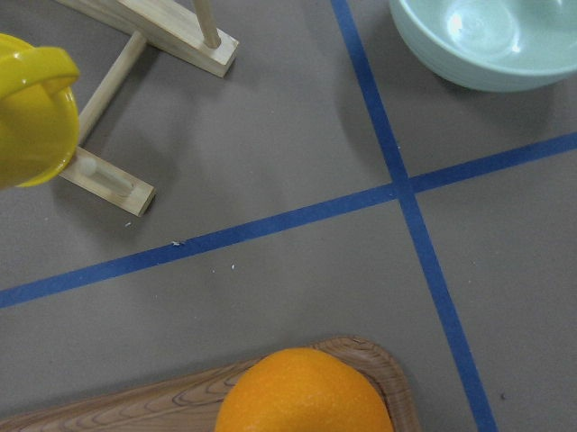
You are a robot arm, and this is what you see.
Operator: Check whether the spot at (297, 173) lies at a greater depth than the spot at (194, 388).
Robot: yes
Operator: Distance of the spot at (297, 173) relative to the spot at (141, 15) in inches? Digits only.
Robot: 5.0
Operator: the camera and the spot at (325, 322) less than 4 in apart?
Robot: no
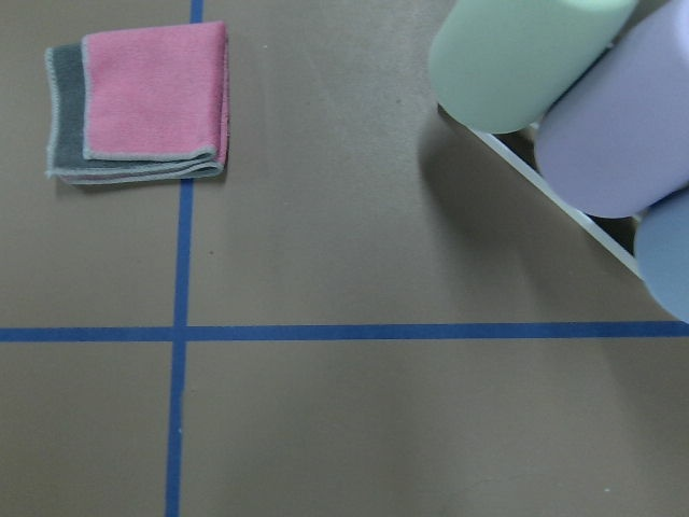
Operator: Distance of the spot at (262, 241) relative to the spot at (404, 33) in inches? Digits only.
Robot: 7.3
Operator: the camera and the spot at (86, 311) less than 10 in apart?
Robot: no
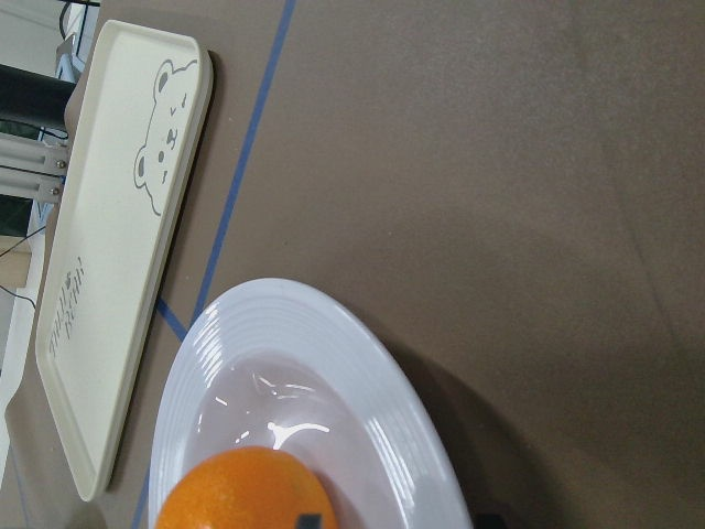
Operator: Distance of the spot at (257, 476) relative to the spot at (258, 414) in inches? Digits only.
Robot: 1.8
Operator: the camera and the spot at (196, 160) less than 20 in apart?
Robot: yes
